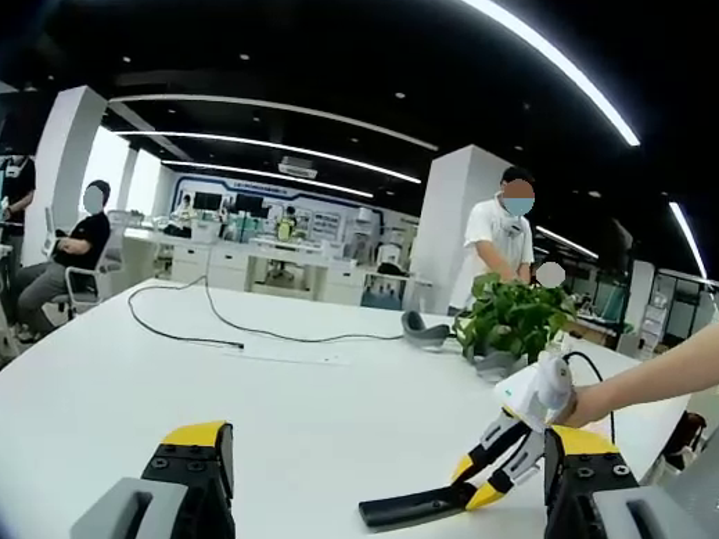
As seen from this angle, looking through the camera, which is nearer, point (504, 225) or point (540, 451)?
point (540, 451)

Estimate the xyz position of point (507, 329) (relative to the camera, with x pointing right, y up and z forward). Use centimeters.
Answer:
(40.8, -16.3, 72.5)

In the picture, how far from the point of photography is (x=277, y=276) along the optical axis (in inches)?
170.40

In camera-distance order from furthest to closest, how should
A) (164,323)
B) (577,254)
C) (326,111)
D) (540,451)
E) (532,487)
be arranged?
(577,254) > (326,111) > (164,323) > (532,487) > (540,451)

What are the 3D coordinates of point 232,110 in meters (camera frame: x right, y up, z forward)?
(-1.738, 2.108, 3.209)

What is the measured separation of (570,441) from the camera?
7.2 centimetres

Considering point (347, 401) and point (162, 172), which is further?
point (162, 172)

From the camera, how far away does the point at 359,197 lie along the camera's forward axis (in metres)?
5.29

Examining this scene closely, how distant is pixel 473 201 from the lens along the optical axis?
9.931ft

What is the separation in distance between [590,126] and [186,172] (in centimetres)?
645.6

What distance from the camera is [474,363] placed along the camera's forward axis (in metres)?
0.74

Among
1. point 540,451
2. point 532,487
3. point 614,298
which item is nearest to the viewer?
point 540,451

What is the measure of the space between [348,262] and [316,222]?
252.6 cm

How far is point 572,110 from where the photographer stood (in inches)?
65.35

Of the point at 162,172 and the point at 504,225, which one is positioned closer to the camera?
the point at 504,225

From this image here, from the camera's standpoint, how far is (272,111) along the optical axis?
3233 mm

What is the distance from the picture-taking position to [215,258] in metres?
2.37

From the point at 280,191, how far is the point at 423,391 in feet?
16.62

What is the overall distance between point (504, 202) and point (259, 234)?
4.15 m

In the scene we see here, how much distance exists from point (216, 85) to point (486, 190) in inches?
131.83

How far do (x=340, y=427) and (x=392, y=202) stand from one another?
5.29m

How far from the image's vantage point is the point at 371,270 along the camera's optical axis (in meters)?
2.87

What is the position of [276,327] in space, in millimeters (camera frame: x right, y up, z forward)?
(-239, -162, 801)
